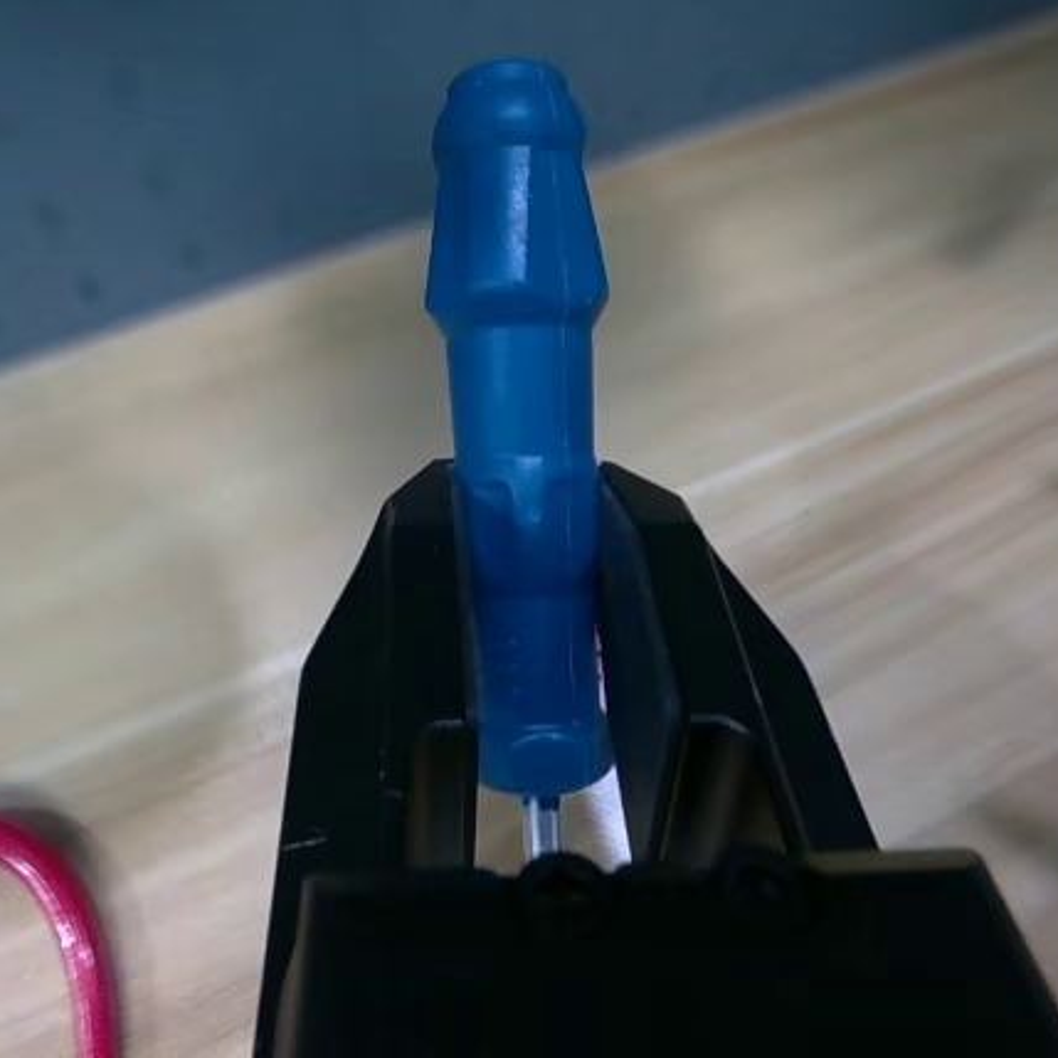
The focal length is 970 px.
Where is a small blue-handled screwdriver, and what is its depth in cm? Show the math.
Location: (516, 442)
Edge pixels: (513, 62), (524, 797)
Size in pixels = √((524 - 513)² + (797 - 62)²) = 735 px
True size ≈ 9.2 cm
Depth = focal length × true size / size in pixels = 970 × 9.2 / 735 = 12.1 cm
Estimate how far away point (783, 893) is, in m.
0.06
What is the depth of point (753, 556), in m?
0.20
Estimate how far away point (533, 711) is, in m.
0.12
